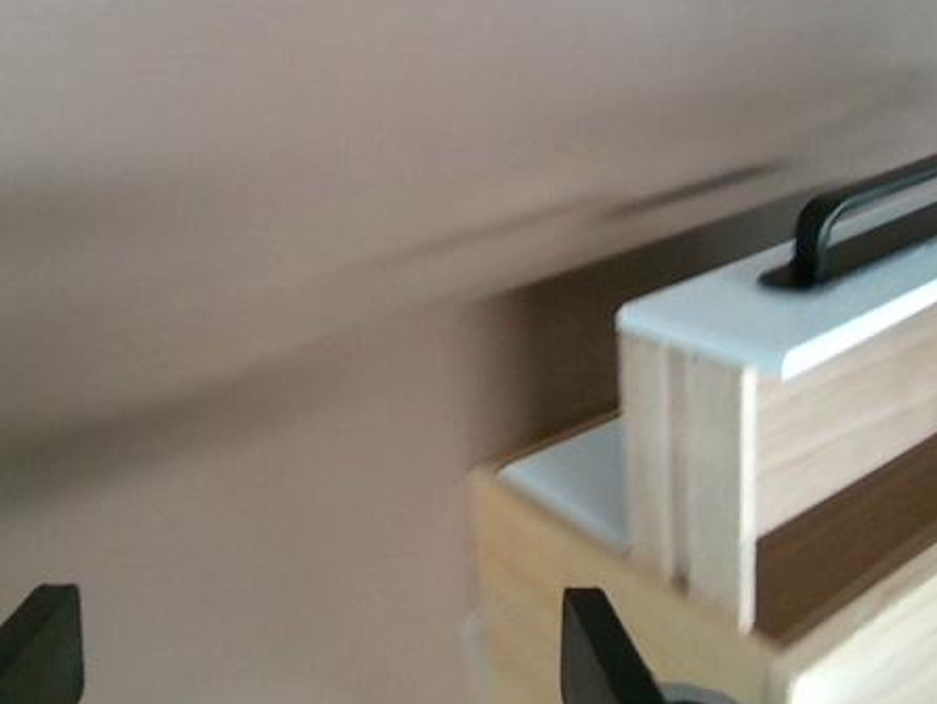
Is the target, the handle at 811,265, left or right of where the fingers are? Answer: right
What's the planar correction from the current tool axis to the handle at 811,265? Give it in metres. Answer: right: 0.194 m and up: 0.059 m
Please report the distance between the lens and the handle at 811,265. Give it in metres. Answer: around 0.343 m
